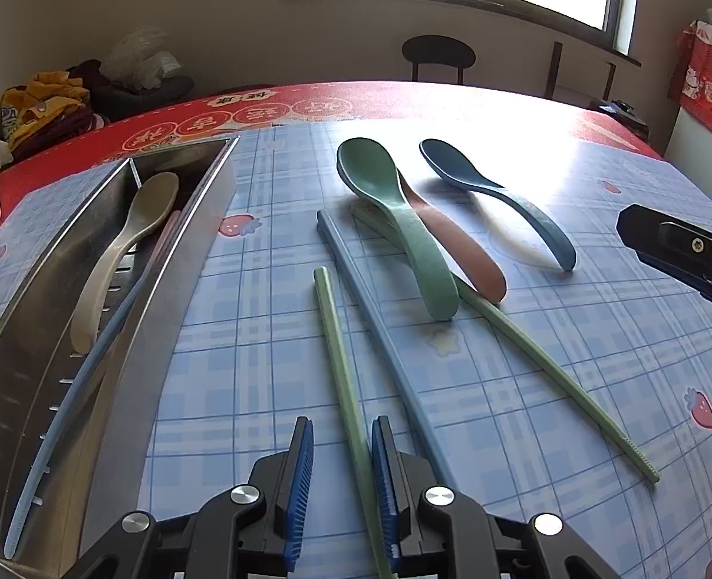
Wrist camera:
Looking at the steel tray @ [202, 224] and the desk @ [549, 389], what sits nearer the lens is the desk.
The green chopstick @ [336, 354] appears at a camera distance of 5.8in.
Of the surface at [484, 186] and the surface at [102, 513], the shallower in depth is the surface at [102, 513].
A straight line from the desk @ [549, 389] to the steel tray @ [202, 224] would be 7.5in long.
